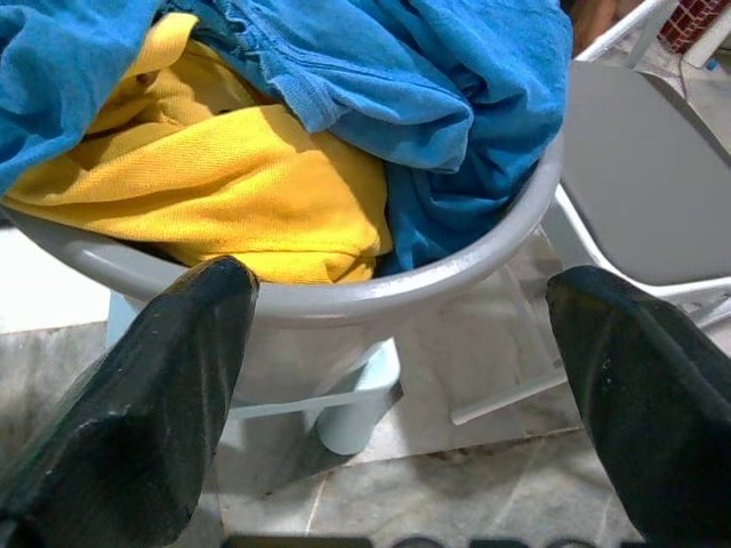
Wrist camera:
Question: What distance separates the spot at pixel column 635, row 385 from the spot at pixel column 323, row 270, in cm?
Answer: 15.2 centimeters

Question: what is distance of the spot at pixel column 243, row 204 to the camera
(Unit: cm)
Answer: 19.2 centimeters

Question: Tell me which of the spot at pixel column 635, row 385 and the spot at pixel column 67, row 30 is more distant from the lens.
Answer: the spot at pixel column 67, row 30

